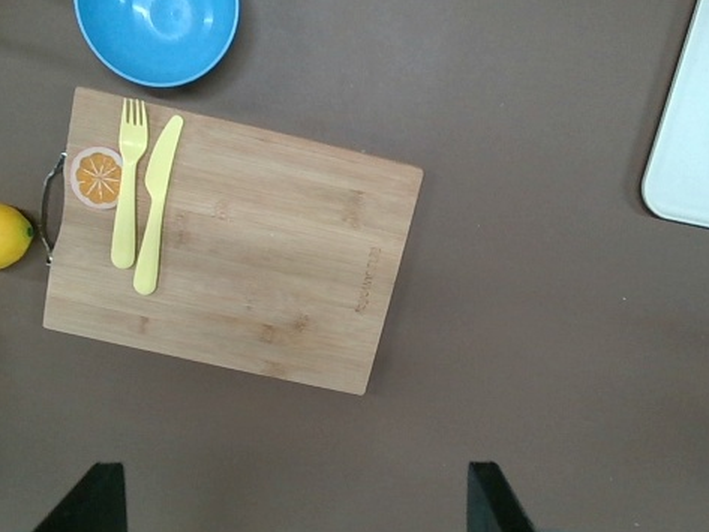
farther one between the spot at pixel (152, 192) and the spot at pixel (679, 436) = the spot at pixel (679, 436)
